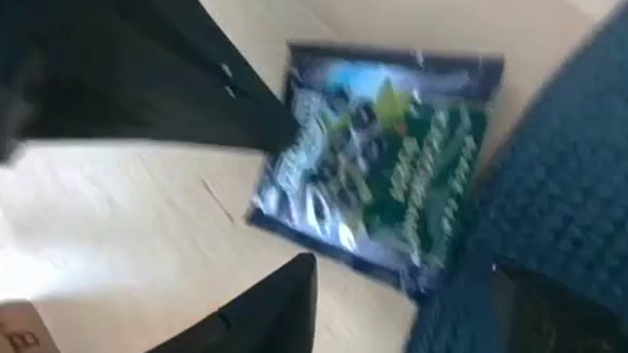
Operator: I'd like the distance from the camera to pixel x=524, y=336. (in mm)
Robot: 83
Operator: If you stretched a string from pixel x=259, y=263 straight to pixel x=369, y=292, how long would it be? (in mm)
Robot: 44
Operator: Checking: how far is pixel x=259, y=263 from my camera right now? (in mm)
Robot: 161
Operator: Now determine: pixel x=263, y=254 or pixel x=369, y=292, which is farther from the camera?
Robot: pixel x=263, y=254
Operator: Give me the depth of pixel x=350, y=119. (in mm)
Robot: 145
